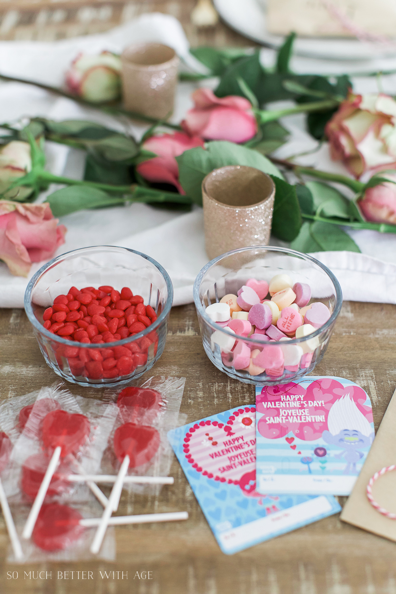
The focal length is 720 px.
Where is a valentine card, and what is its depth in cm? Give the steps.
Position in the image: (235, 482)
Endpoints: (187, 425), (283, 533)
Span in pixels = sqrt((283 - 187)^2 + (533 - 425)^2) = 144 px
Actual span ≈ 9.1 cm
Depth = focal length * actual span / span in pixels = 720 * 9.1 / 144 = 45.5 cm
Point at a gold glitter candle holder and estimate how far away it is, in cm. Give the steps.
Position in the image: (236, 208)
Endpoints: (223, 253), (246, 166)
Span in pixels = sqrt((246 - 223)^2 + (253 - 166)^2) = 90 px
Actual span ≈ 7.0 cm
Depth = focal length * actual span / span in pixels = 720 * 7.0 / 90 = 56.0 cm
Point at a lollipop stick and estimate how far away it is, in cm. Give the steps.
Position in the image: (138, 518)
Endpoints: (79, 522), (187, 515)
Span in pixels = sqrt((187 - 79)^2 + (522 - 515)^2) = 108 px
Actual span ≈ 6.6 cm
Depth = focal length * actual span / span in pixels = 720 * 6.6 / 108 = 44.0 cm
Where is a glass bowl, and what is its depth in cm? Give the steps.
Position in the image: (265, 269)
Endpoints: (196, 279), (332, 329)
Span in pixels = sqrt((332 - 196)^2 + (329 - 279)^2) = 145 px
Actual span ≈ 10.9 cm
Depth = focal length * actual span / span in pixels = 720 * 10.9 / 145 = 54.1 cm
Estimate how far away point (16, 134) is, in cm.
65.3
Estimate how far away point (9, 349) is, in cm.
54.0
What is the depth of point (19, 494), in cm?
44.7
